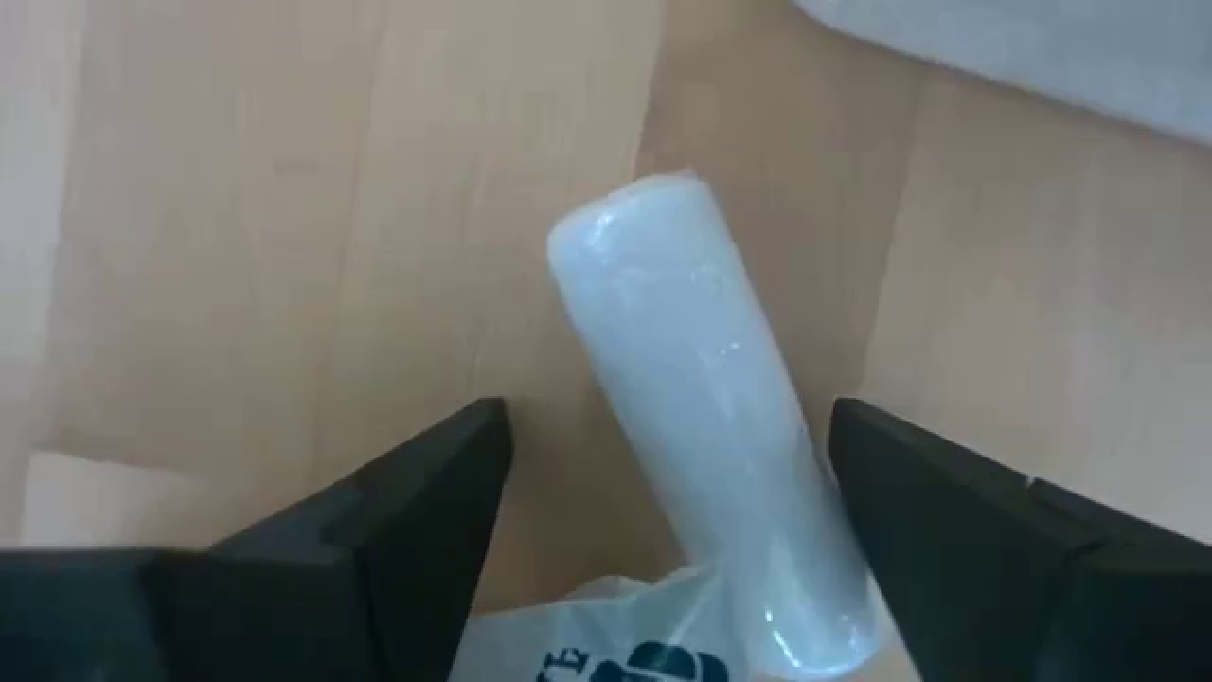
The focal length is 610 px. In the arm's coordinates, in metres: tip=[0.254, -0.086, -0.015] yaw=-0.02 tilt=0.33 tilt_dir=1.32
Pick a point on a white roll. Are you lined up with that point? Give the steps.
White roll: pixel (707, 472)
Spot straight below the gripper: (664, 446)
Error right in the picture ≈ 0.005 m
Error up in the picture ≈ -0.002 m
Picture right, in the arm's axes = (cos(yaw), sin(yaw)) = (cos(-0.02), sin(-0.02)) = (1.000, -0.020)
Picture up, in the arm's axes = (-sin(yaw), cos(yaw)) = (0.020, 1.000)
Move = error right · picture right + error up · picture up = 0.005 · (1.000, -0.020) + (-0.002) · (0.020, 1.000) = (0.005, -0.002) m
New position = tip + move = (0.254, -0.086) + (0.005, -0.002) = (0.259, -0.088) m
Length of the move = √(0.005² + (-0.002)²) = 0.005 m
Lined up (within 0.02 m)? 0.005 < 0.02, so yes
